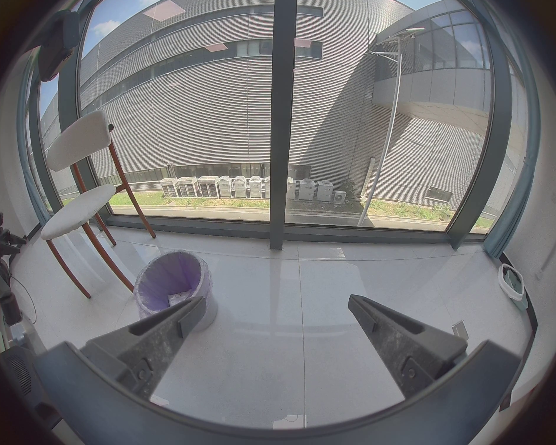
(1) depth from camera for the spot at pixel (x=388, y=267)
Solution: About 0.699 meters from the camera.
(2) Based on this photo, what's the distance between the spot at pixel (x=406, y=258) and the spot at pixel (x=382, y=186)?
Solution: I get 0.467 meters.
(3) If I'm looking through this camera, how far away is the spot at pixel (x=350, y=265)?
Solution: Around 0.719 meters.
